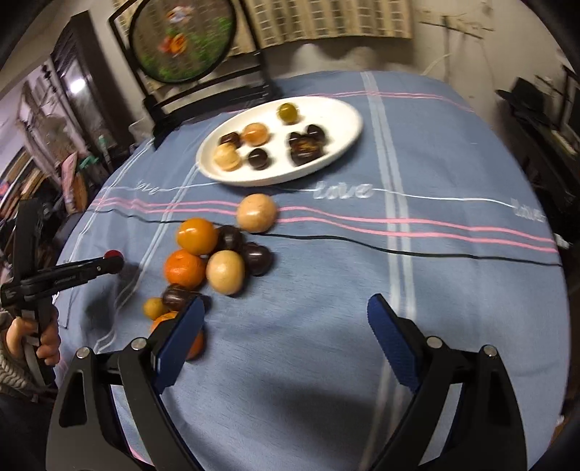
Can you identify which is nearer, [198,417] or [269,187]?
[198,417]

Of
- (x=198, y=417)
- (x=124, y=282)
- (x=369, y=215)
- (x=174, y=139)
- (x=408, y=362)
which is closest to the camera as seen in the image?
(x=408, y=362)

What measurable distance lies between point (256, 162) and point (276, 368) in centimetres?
24.2

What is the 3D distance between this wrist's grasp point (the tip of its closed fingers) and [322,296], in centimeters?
5.8

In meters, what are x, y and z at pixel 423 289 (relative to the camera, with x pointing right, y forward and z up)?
(0.110, 0.152, -0.043)

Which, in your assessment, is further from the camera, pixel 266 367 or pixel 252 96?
pixel 252 96

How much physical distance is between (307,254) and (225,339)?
0.108 meters

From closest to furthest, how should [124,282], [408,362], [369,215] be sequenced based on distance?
[408,362] < [369,215] < [124,282]

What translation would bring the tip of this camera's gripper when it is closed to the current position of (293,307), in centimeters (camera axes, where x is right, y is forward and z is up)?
(0.4, 5.1, -2.2)

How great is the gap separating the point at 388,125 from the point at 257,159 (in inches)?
8.11

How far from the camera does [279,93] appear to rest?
452 millimetres

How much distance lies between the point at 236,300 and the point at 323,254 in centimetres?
9.2

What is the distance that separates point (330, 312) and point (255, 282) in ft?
0.248

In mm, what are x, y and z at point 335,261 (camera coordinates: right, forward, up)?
(42, 191, -22)

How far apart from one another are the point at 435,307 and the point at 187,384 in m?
0.222

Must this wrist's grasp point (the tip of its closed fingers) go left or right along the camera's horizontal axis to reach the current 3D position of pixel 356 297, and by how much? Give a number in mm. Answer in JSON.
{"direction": "right", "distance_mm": 54}

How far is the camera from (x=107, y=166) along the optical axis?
1.350 meters

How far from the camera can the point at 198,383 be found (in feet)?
0.502

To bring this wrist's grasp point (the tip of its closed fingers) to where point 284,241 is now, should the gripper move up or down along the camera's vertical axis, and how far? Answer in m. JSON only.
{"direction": "up", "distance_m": 0.032}

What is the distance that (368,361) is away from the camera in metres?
0.138

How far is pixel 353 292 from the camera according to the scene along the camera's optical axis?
0.171 m

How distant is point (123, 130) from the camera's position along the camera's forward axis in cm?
116.1

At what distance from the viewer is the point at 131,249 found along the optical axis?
0.284 m

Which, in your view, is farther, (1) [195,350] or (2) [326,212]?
(2) [326,212]

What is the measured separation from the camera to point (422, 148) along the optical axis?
24.1cm

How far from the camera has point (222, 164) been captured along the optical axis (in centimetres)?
29.6

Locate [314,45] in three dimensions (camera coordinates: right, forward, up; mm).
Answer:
(124, 747, 888)
